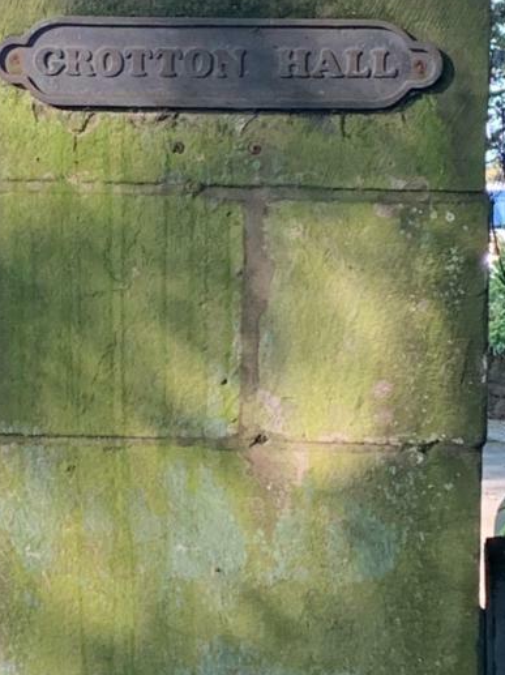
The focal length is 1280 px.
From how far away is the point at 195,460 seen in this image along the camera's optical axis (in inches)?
79.5

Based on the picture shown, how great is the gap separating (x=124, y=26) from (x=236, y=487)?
2.41ft

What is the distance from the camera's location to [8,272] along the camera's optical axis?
6.61ft

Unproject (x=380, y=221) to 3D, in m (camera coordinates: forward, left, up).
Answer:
(1.98, -0.20, 0.18)

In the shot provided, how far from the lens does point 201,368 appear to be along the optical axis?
2009 millimetres

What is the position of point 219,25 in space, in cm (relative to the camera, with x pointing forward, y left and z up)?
(195, 5, 48)

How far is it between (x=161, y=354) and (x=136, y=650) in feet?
1.56

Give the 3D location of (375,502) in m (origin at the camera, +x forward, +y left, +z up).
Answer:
(2.01, -0.19, -0.26)

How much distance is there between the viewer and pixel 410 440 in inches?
78.7

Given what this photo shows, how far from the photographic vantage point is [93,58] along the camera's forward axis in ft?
6.47

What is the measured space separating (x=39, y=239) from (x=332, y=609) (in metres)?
0.74

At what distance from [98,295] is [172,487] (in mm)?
324

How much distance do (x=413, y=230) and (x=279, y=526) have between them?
51cm

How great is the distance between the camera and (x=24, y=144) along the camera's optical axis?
2.00 metres

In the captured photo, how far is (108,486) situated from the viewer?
80.1 inches

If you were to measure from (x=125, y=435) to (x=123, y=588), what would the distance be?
0.25 metres

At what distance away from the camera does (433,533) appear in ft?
6.60

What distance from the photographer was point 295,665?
6.67 ft
